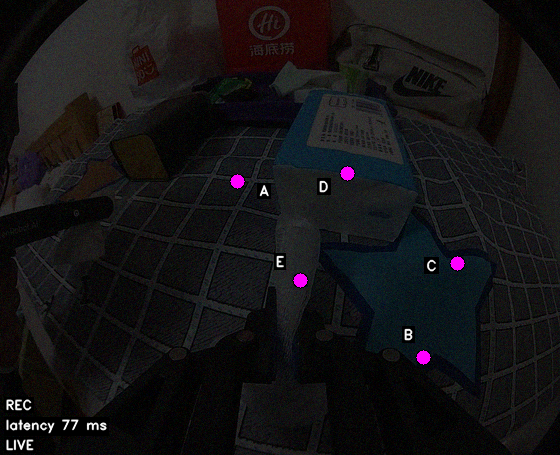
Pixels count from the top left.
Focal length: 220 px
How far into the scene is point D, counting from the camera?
11.2 cm.
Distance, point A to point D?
11.5 cm.
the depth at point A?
19.4 cm.
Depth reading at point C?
12.6 cm.
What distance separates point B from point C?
7.9 cm.
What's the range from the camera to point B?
9.4 cm.
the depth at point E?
10.8 cm.
